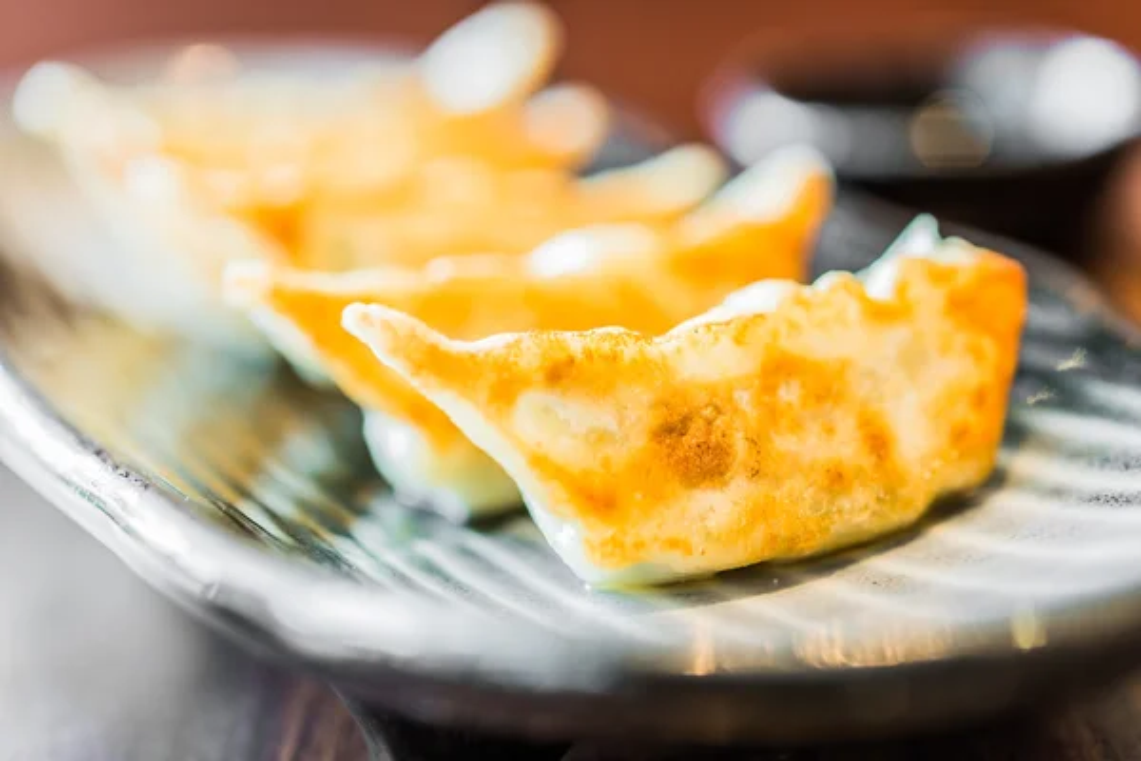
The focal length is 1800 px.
distance from camera to the dumpling wrapper seen at (738,413)	21.3 centimetres
deeper of the spot at (953,331) and the spot at (295,396)	The spot at (295,396)
the spot at (563,429) compared to the spot at (552,301), nearer	The spot at (563,429)
the spot at (563,429) to the dumpling wrapper seen at (738,413) straight line	2.2 centimetres
